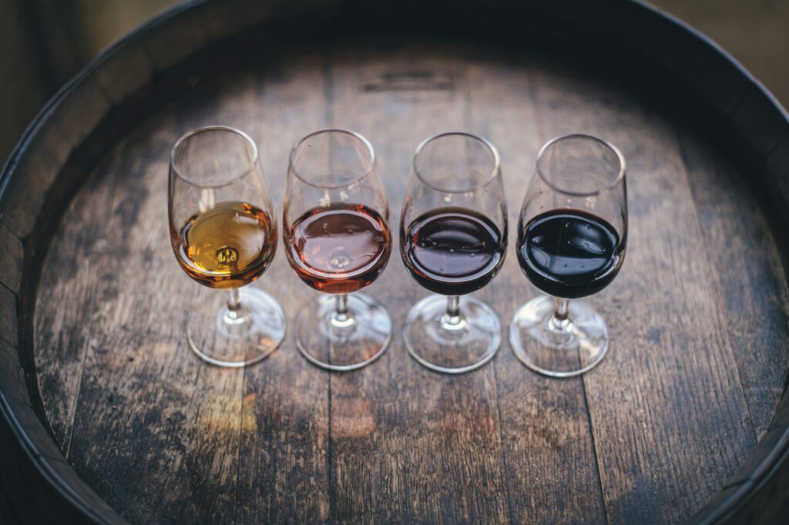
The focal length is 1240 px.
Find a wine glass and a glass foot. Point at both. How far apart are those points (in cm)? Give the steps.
Wine glass: at (337, 248), depth ≈ 72.9 cm
Glass foot: at (559, 338), depth ≈ 75.5 cm
Offset in the image plane ≈ 14.4 cm
Depth offset = 75.5 - 72.9 = 2.6 cm
Total distance = sqrt(offset in the image plane^2 + depth offset^2) = sqrt(14.4^2 + 2.6^2) = 14.6 cm
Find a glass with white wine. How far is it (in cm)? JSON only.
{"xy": [225, 244], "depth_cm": 73.6}
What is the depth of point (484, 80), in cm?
87.8
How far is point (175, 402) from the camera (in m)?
0.72
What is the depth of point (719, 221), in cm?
79.0
